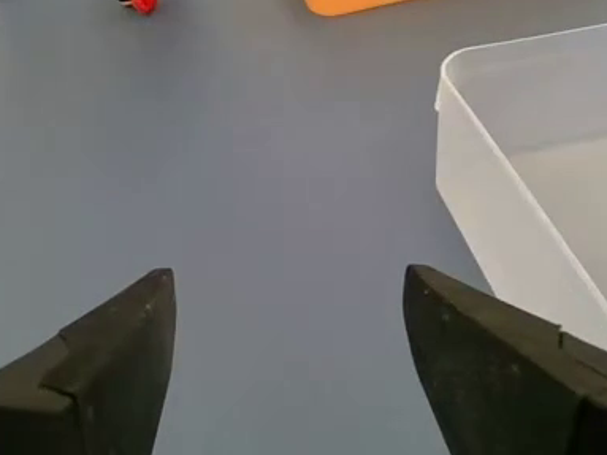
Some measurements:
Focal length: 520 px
Point (506, 311) is how far from the camera?
A. 22.7 centimeters B. 36.3 centimeters C. 14.2 centimeters D. 8.8 centimeters
D. 8.8 centimeters
Point (341, 86) is how far from the camera?
A. 32.8 centimeters B. 15.5 centimeters
A. 32.8 centimeters
Point (545, 157) is how far from the camera?
A. 28.4 centimeters B. 7.0 centimeters C. 14.1 centimeters D. 3.5 centimeters
A. 28.4 centimeters
Point (442, 178) is how far from the camera?
A. 52.5 centimeters B. 25.9 centimeters
B. 25.9 centimeters
Point (15, 65) is how far from the camera?
A. 35.6 centimeters B. 68.2 centimeters
A. 35.6 centimeters
Point (435, 244) is how far from the camera?
A. 226.2 centimeters B. 108.8 centimeters C. 25.2 centimeters D. 52.4 centimeters
C. 25.2 centimeters
What depth does the camera see point (365, 321) at?
A. 4.8 centimeters B. 13.5 centimeters C. 22.8 centimeters D. 8.0 centimeters
C. 22.8 centimeters
